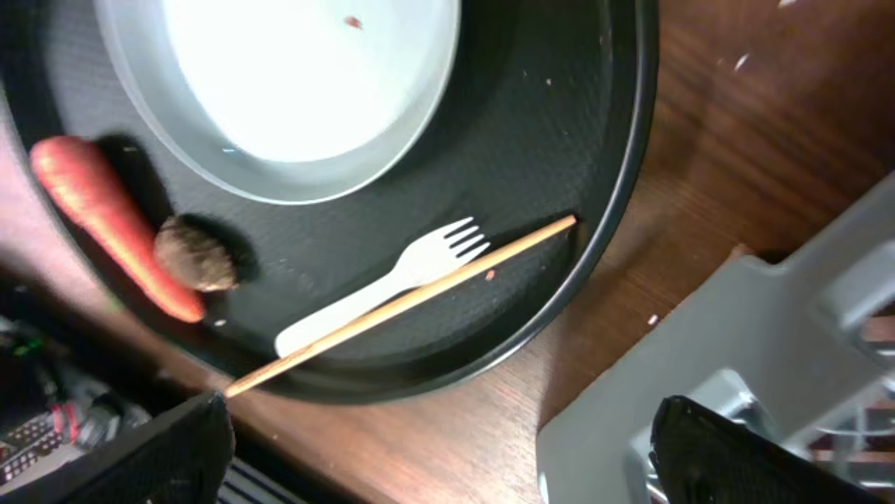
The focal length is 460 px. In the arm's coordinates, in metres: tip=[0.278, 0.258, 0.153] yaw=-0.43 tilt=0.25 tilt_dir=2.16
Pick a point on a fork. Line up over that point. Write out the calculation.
Fork: pixel (439, 252)
Spot straight below the gripper: (507, 232)
Error right in the image ≈ -0.037 m
Error up in the image ≈ -0.014 m
Image right, in the arm's axes = (cos(yaw), sin(yaw)) = (cos(-0.43), sin(-0.43)) = (0.909, -0.417)
Image up, in the arm's axes = (-sin(yaw), cos(yaw)) = (0.417, 0.909)
Move = error right · image right + error up · image up = -0.037 · (0.909, -0.417) + (-0.014) · (0.417, 0.909) = (-0.039, 0.003) m
Goal = tip + move = (0.278, 0.258) + (-0.039, 0.003) = (0.239, 0.261) m
Length of the move = √((-0.039)² + 0.003²) = 0.039 m
Lined up to begin with (within 0.02 m)? 0.039 ≥ 0.02, so no
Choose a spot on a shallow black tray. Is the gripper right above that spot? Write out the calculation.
Shallow black tray: pixel (526, 154)
Spot straight below the gripper: (507, 232)
Error right in the image ≈ 0.008 m
Error up in the image ≈ 0.041 m
Image right, in the arm's axes = (cos(yaw), sin(yaw)) = (cos(-0.43), sin(-0.43)) = (0.909, -0.417)
Image up, in the arm's axes = (-sin(yaw), cos(yaw)) = (0.417, 0.909)
Move = error right · image right + error up · image up = 0.008 · (0.909, -0.417) + 0.041 · (0.417, 0.909) = (0.024, 0.034) m
Goal = tip + move = (0.278, 0.258) + (0.024, 0.034) = (0.302, 0.292) m
Length of the move = √(0.024² + 0.034²) = 0.042 m
Lined up (within 0.02 m)? 0.042 ≥ 0.02, so no
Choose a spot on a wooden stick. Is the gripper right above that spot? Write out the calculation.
Wooden stick: pixel (417, 296)
Spot straight below the gripper: (507, 232)
Error right in the image ≈ -0.047 m
Error up in the image ≈ -0.037 m
Image right, in the arm's axes = (cos(yaw), sin(yaw)) = (cos(-0.43), sin(-0.43)) = (0.909, -0.417)
Image up, in the arm's axes = (-sin(yaw), cos(yaw)) = (0.417, 0.909)
Move = error right · image right + error up · image up = -0.047 · (0.909, -0.417) + (-0.037) · (0.417, 0.909) = (-0.058, -0.014) m
Goal = tip + move = (0.278, 0.258) + (-0.058, -0.014) = (0.220, 0.244) m
Length of the move = √((-0.058)² + (-0.014)²) = 0.060 m
Lined up (within 0.02 m)? 0.060 ≥ 0.02, so no
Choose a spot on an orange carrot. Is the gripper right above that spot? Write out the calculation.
Orange carrot: pixel (79, 179)
Spot straight below the gripper: (507, 232)
Error right in the image ≈ -0.250 m
Error up in the image ≈ 0.023 m
Image right, in the arm's axes = (cos(yaw), sin(yaw)) = (cos(-0.43), sin(-0.43)) = (0.909, -0.417)
Image up, in the arm's axes = (-sin(yaw), cos(yaw)) = (0.417, 0.909)
Move = error right · image right + error up · image up = -0.250 · (0.909, -0.417) + 0.023 · (0.417, 0.909) = (-0.218, 0.125) m
Goal = tip + move = (0.278, 0.258) + (-0.218, 0.125) = (0.060, 0.383) m
Length of the move = √((-0.218)² + 0.125²) = 0.251 m
Lined up (within 0.02 m)? 0.251 ≥ 0.02, so no
